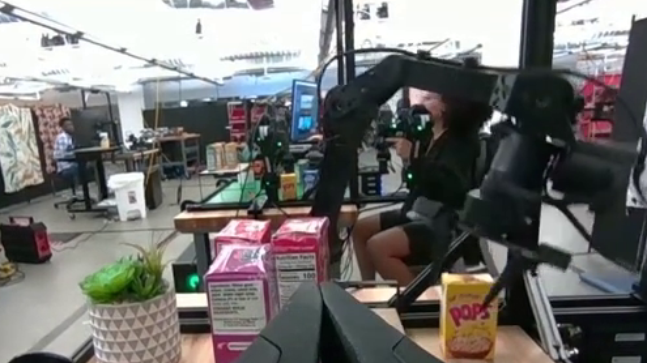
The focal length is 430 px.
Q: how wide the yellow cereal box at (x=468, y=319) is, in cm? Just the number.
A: 7.6
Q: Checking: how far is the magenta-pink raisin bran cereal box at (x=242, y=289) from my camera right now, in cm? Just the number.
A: 28.5
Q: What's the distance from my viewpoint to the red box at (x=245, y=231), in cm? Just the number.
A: 39.3
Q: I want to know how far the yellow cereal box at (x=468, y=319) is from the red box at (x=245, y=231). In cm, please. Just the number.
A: 40.5
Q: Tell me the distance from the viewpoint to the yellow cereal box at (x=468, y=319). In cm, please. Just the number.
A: 62.1
